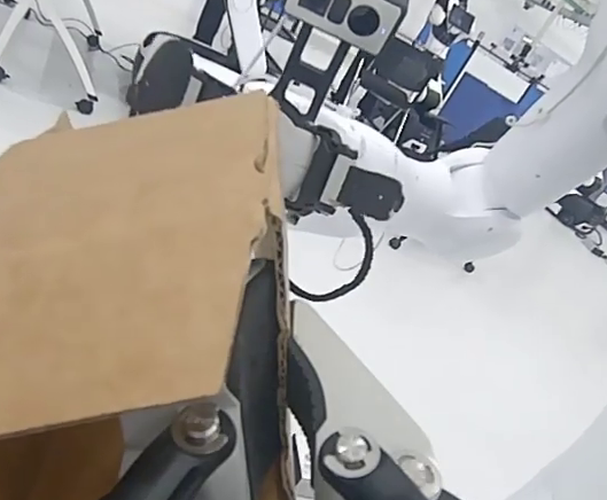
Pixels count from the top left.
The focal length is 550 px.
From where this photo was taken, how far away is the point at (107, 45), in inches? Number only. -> 125.4
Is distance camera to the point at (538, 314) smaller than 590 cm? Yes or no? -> Yes
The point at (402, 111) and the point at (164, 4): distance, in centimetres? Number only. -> 193.9
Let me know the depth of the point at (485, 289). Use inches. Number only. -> 126.1
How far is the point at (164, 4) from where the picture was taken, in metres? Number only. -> 4.182
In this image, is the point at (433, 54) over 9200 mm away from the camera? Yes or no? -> No
